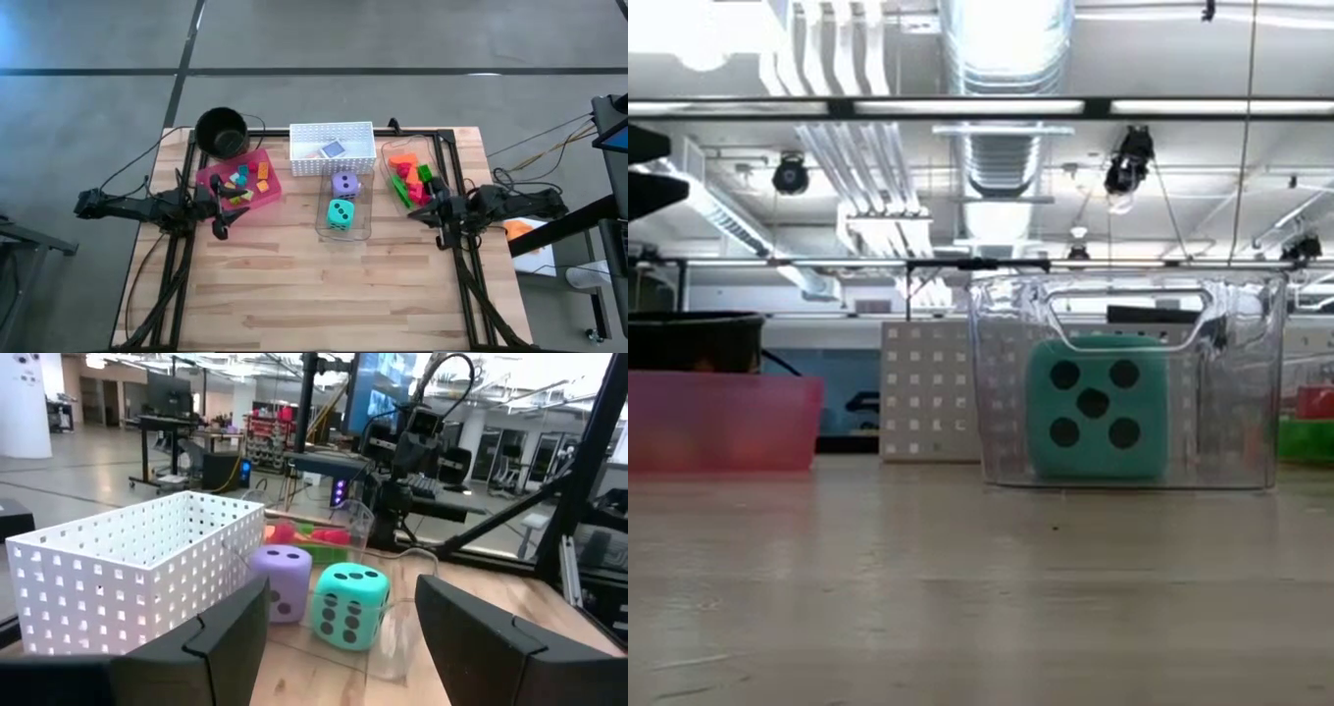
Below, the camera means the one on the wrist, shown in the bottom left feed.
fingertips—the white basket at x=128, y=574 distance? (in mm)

Approx. 225 mm

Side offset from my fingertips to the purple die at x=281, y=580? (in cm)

5.4 cm left

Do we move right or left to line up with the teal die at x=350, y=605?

Right

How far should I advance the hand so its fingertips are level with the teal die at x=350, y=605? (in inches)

Approx. 8.5 in

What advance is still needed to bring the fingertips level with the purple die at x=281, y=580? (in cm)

Approx. 25.5 cm

